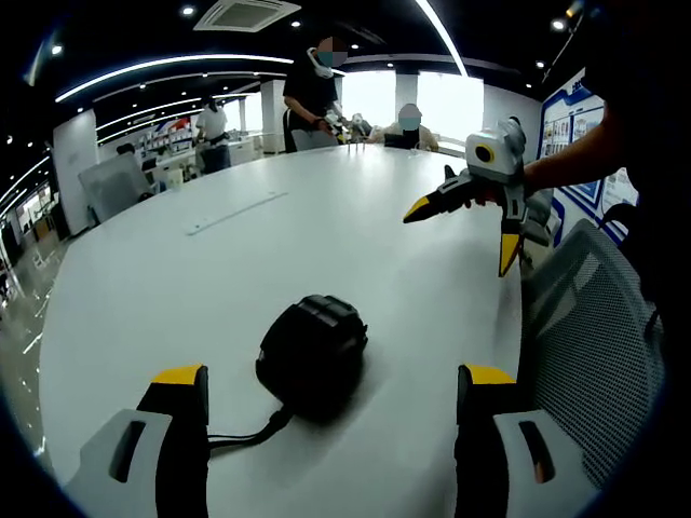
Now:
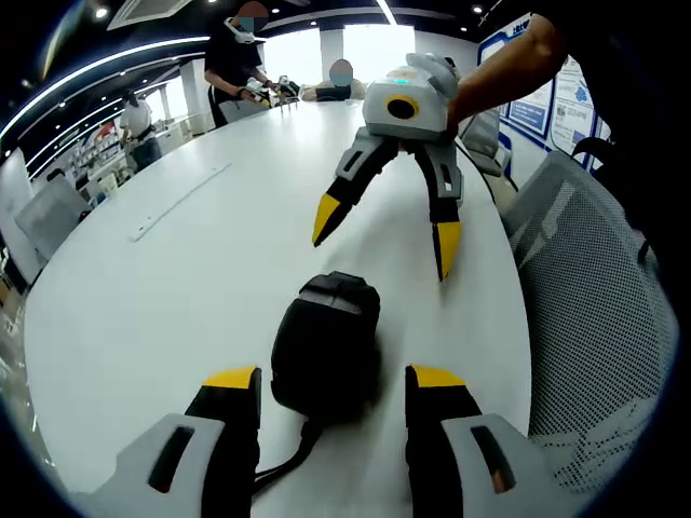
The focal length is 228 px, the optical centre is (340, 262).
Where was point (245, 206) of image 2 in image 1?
[293, 232]
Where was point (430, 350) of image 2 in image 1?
[412, 388]
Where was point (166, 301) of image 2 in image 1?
[204, 290]
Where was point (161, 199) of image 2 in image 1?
[222, 205]
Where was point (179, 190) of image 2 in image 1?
[240, 202]
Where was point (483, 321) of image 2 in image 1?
hidden
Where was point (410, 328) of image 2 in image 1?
[401, 366]
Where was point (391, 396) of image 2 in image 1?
[362, 417]
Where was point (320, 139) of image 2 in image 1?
[376, 185]
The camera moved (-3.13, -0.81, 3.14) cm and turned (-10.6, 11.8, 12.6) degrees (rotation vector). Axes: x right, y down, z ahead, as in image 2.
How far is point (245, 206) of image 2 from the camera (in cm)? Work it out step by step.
Match in image 1: (293, 232)
Lens distortion: too large to triangulate
Depth ≈ 33.4 cm
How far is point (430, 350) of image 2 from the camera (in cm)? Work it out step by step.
Match in image 1: (412, 388)
Lens distortion: too large to triangulate
Depth ≈ 17.5 cm
